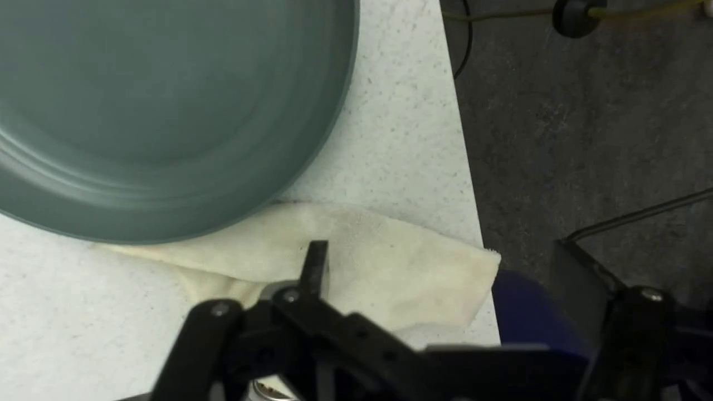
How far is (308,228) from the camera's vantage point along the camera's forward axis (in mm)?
272

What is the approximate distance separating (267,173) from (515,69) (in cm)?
101.8

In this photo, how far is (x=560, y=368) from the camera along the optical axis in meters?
0.090

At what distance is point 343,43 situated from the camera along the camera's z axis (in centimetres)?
20.9

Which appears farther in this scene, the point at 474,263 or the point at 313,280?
the point at 474,263

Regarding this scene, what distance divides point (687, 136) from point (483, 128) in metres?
0.589

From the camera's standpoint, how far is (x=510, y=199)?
1244 millimetres

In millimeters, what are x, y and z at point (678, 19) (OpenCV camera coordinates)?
(810, -465, 1038)

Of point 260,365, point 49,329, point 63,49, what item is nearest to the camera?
point 260,365

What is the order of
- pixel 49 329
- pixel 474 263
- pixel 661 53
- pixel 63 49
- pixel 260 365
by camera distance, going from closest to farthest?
pixel 260 365 → pixel 63 49 → pixel 474 263 → pixel 49 329 → pixel 661 53

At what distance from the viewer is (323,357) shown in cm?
9.4

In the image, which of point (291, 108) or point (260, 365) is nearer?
point (260, 365)

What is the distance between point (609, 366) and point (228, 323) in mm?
85

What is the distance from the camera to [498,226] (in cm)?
128.3

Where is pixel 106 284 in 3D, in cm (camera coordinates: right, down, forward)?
(-17.7, 5.8, 28.7)

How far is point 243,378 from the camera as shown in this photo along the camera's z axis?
113 mm

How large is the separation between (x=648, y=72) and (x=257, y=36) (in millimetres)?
1223

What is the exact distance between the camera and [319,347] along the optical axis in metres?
0.094

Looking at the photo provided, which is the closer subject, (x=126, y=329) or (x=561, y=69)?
(x=126, y=329)

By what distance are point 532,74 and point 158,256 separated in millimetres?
1087

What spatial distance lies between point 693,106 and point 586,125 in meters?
0.293

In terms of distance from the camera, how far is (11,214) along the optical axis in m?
0.230

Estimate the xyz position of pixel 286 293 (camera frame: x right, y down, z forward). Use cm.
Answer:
(-2.1, 2.6, 11.5)
